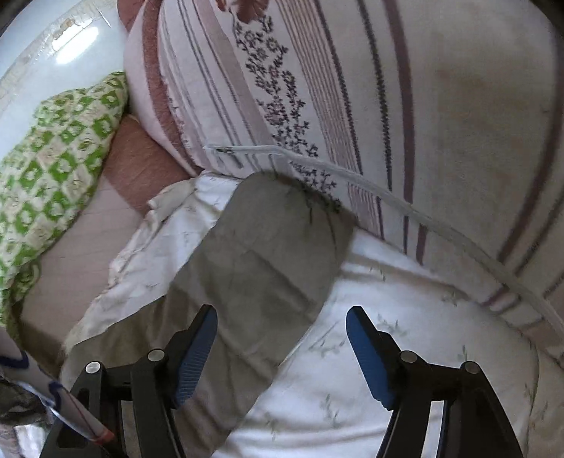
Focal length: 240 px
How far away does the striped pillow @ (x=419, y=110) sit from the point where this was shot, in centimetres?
7.9 cm from the camera.
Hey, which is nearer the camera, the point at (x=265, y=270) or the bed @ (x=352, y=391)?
The nearer one is the bed @ (x=352, y=391).
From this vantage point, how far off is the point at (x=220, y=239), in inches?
About 8.7 in from the camera.
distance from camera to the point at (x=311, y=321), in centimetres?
16.7 cm from the camera.
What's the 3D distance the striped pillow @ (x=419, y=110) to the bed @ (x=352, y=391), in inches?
Just about 6.8 in.
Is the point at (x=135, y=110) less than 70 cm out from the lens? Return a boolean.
true
